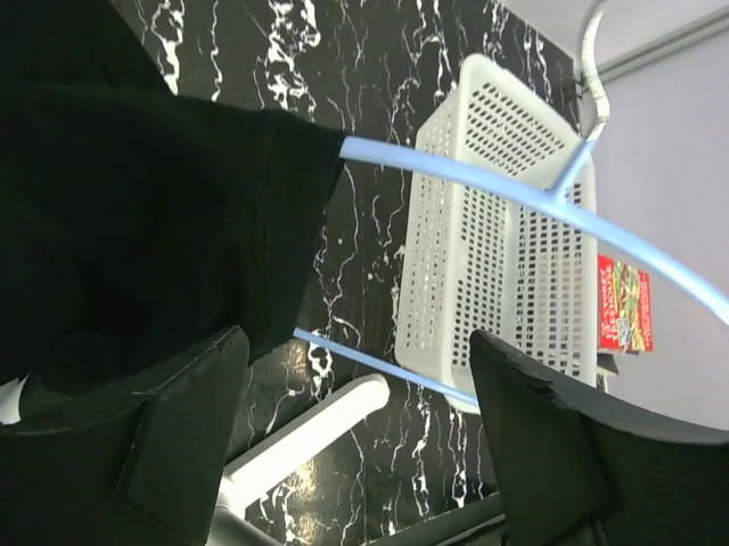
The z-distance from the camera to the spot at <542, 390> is 9.0 centimetres.
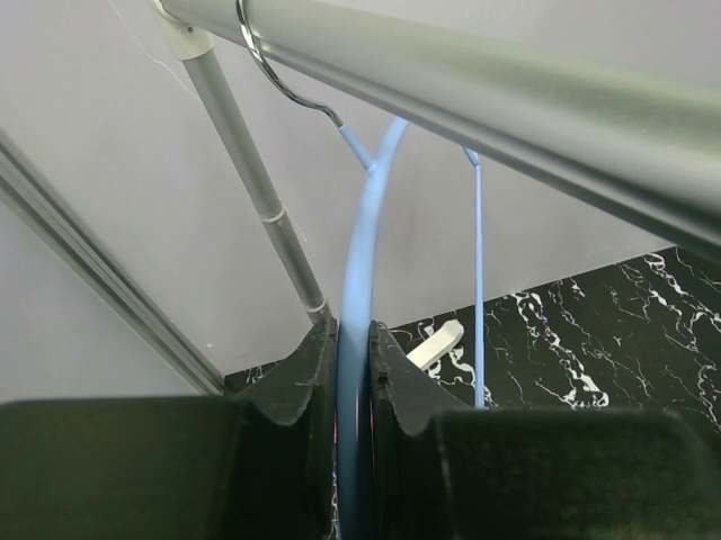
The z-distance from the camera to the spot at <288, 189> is 50.4 centimetres.
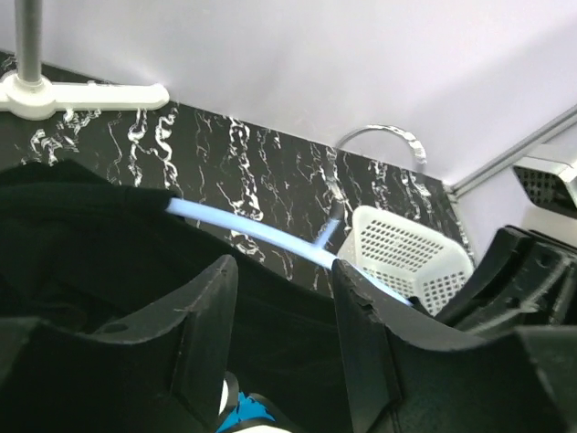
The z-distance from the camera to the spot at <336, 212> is 68.3 centimetres.
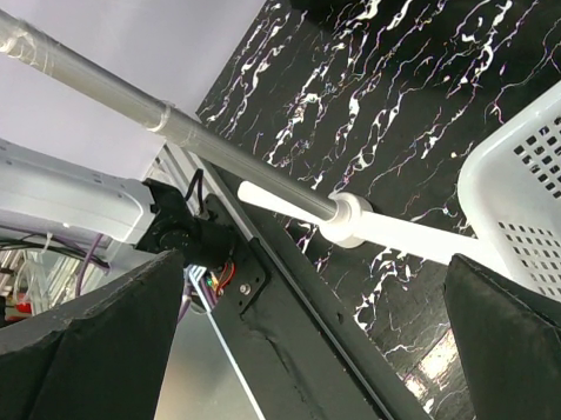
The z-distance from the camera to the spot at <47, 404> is 8.0 centimetres.
